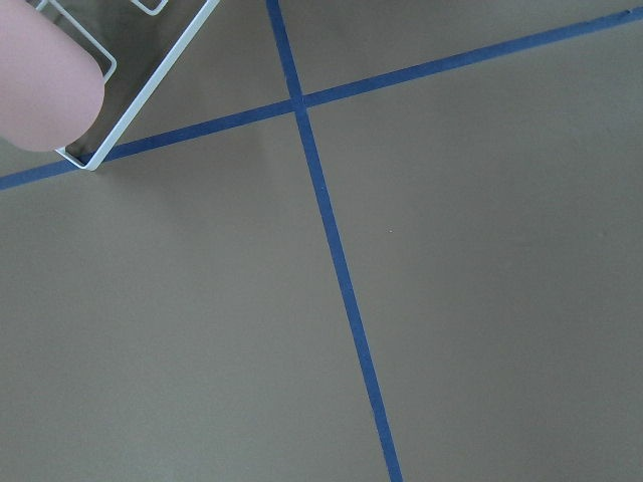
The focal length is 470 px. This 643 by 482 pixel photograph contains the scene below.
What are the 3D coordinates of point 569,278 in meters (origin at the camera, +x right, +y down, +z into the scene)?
(0.195, 0.028, 0.368)

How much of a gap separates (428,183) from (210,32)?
0.206 metres

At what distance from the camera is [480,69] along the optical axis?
1.186 ft

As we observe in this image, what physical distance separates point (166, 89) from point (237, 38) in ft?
0.223

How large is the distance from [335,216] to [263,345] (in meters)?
0.117

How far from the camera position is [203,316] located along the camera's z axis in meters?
0.371

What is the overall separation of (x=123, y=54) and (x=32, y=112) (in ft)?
0.371

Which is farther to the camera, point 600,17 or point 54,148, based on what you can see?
point 600,17

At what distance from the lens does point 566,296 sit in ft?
1.211

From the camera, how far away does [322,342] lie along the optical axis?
0.371 m

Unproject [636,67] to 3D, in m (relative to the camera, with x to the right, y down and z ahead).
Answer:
(0.244, -0.137, 0.361)

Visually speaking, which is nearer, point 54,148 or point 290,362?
point 54,148

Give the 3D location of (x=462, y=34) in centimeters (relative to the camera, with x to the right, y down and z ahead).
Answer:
(10.9, -16.2, 36.1)

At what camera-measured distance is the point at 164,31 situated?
1.182ft

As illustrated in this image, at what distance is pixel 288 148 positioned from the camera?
36.5 cm

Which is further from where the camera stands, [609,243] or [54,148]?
[609,243]

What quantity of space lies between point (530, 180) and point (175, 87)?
11.27 inches

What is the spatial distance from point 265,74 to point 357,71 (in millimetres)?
71

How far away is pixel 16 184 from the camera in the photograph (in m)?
0.367

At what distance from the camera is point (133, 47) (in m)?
0.361

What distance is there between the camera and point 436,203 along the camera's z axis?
36.6 centimetres
